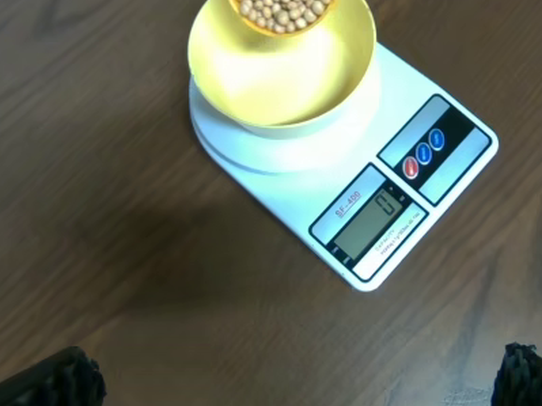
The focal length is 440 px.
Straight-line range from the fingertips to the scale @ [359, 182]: 23 centimetres.
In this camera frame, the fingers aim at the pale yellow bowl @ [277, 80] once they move up.
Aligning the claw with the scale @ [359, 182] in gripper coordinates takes 4 centimetres right and 4 centimetres down.
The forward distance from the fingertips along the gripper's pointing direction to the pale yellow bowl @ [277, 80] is 25 centimetres.
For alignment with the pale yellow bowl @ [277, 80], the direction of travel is left.
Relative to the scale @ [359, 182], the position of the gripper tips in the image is lower.
